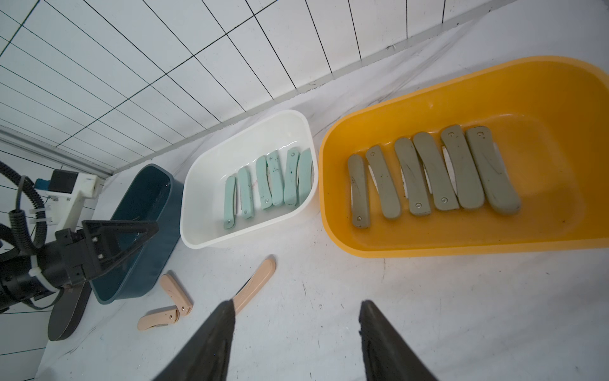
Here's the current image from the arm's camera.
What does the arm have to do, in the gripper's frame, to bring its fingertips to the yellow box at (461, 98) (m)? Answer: Right by 0.182 m, then up by 0.067 m, then forward by 0.195 m.
